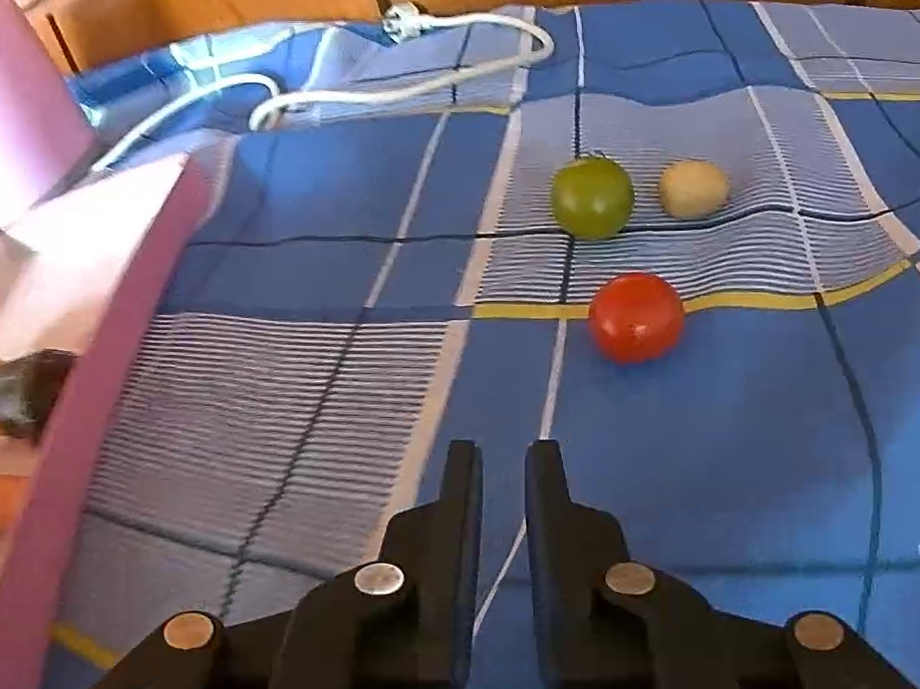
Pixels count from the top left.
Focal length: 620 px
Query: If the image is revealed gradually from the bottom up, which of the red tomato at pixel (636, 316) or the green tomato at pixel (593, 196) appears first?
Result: the red tomato
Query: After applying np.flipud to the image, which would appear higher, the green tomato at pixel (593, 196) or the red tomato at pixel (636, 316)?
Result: the red tomato
